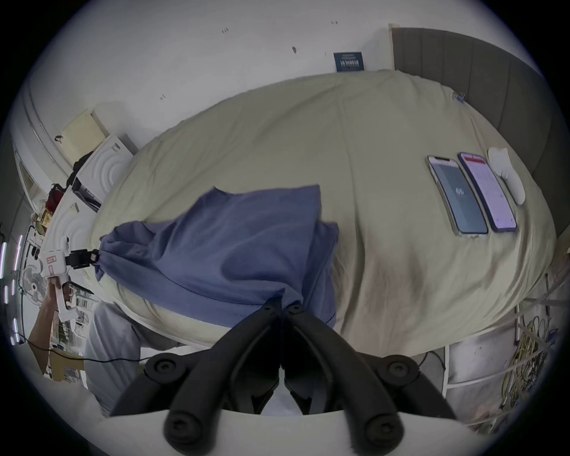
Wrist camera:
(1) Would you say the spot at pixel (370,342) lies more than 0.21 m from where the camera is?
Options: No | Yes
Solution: No
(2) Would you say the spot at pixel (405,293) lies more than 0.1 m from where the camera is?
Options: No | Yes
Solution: Yes
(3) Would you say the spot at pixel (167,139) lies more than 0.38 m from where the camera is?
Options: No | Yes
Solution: Yes
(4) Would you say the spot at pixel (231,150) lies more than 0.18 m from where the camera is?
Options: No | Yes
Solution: Yes
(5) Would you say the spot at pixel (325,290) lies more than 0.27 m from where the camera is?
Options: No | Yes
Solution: No
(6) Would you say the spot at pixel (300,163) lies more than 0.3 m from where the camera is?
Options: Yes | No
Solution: No
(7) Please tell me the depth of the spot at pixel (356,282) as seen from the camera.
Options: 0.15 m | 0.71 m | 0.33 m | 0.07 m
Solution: 0.15 m
